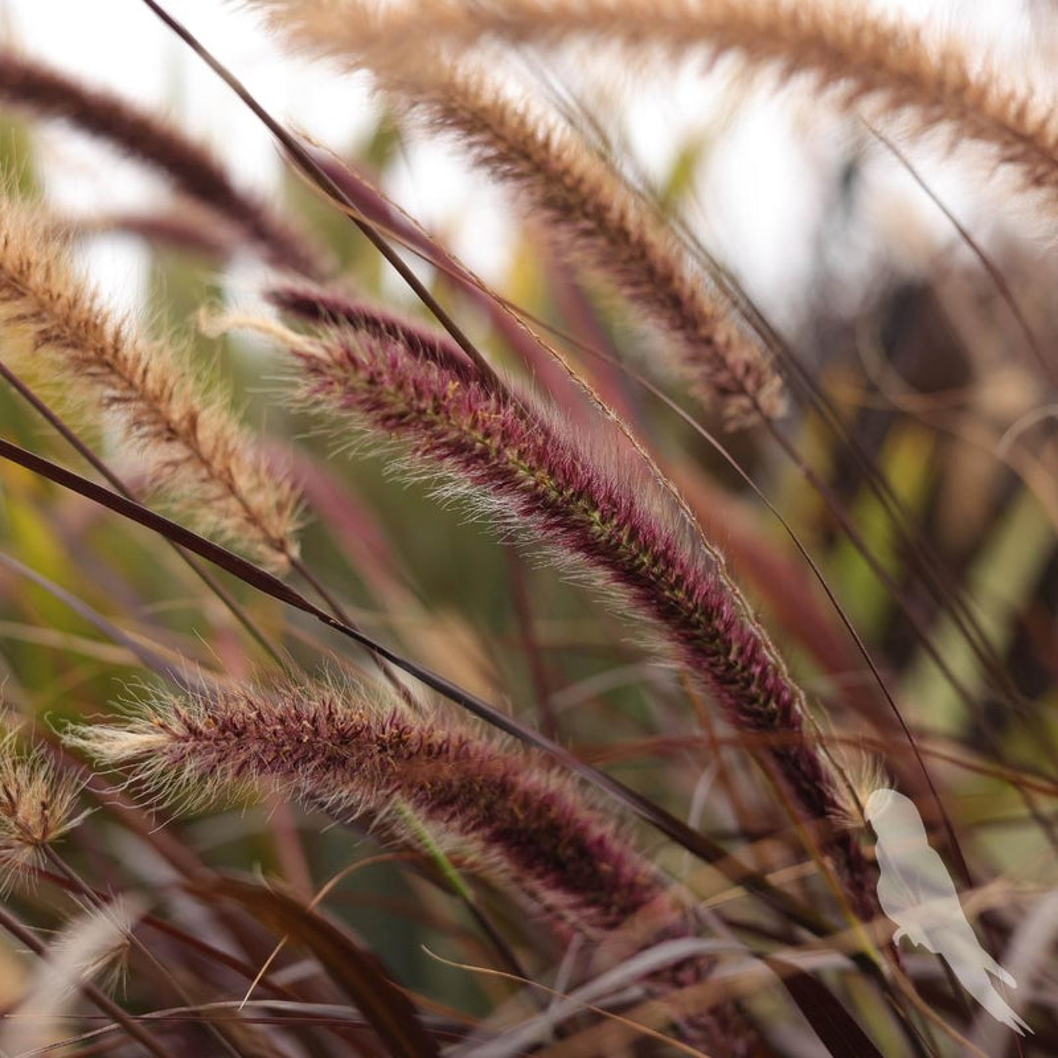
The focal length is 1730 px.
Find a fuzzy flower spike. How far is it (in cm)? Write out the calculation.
Location: (422, 780)
Endpoints: (78, 728), (745, 1029)
Apparent span = √((745 − 78)² + (1029 − 728)²) = 732 px
Real span ≈ 17.3 cm
Distance from the camera = focal length × real span / apparent span = 1730 × 17.3 / 732 = 40.9 cm
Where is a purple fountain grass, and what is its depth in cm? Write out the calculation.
Location: (590, 537)
Endpoints: (347, 325), (870, 876)
Apparent span = √((870 − 347)² + (876 − 325)²) = 760 px
Real span ≈ 17.2 cm
Distance from the camera = focal length × real span / apparent span = 1730 × 17.2 / 760 = 39.2 cm
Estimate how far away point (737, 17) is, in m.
0.48
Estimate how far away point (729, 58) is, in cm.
48.7
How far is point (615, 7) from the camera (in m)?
0.50
